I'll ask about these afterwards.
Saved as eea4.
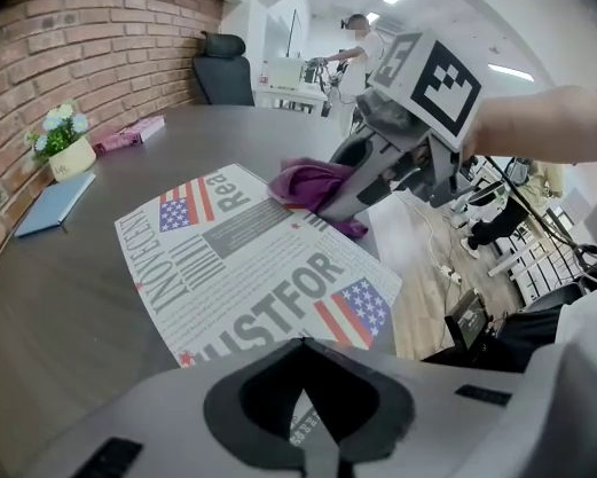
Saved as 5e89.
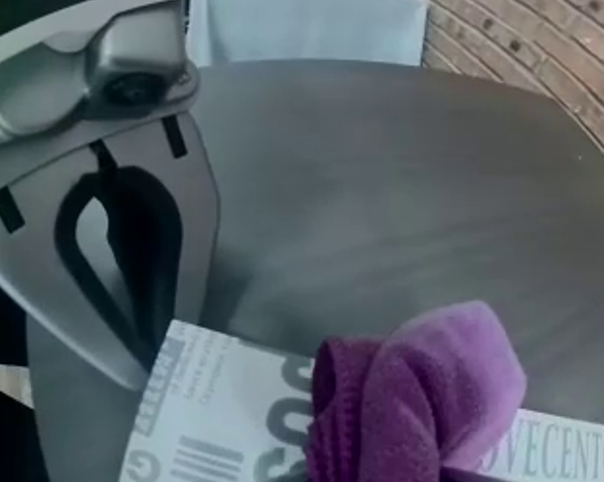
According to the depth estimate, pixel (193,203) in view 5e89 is 130 millimetres from the camera.
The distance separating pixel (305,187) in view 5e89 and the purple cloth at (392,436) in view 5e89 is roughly 188 millimetres.
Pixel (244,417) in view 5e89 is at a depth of 102 millimetres.
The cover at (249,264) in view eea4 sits 134 millimetres from the camera.
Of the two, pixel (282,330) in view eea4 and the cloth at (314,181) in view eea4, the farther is the cloth at (314,181) in view eea4.
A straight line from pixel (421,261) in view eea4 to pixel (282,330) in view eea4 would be 1628 millimetres long.
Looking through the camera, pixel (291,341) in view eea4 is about 101 millimetres away.
